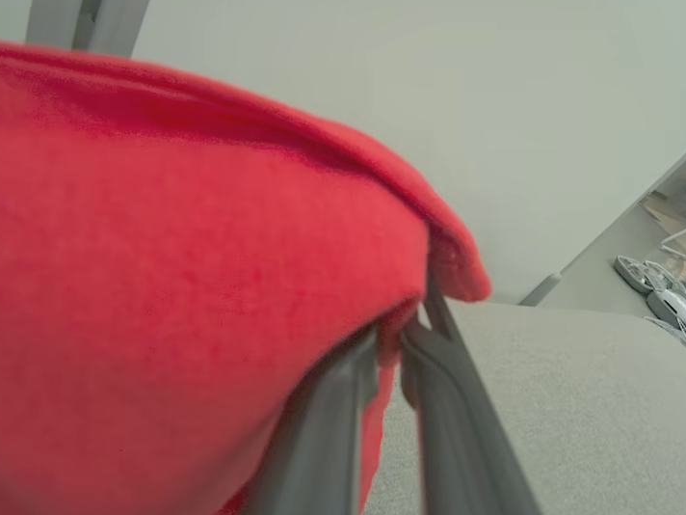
The image puts the surface at (429, 147) at a depth of 662 millimeters.
The real-world distance between the surface at (200, 5) and the surface at (518, 284) is approximately 882 millimeters.
The surface at (683, 57) sits 685 millimeters from the camera.
The distance separating the surface at (486, 86) and the surface at (429, 147) is roughly 112 millimeters.
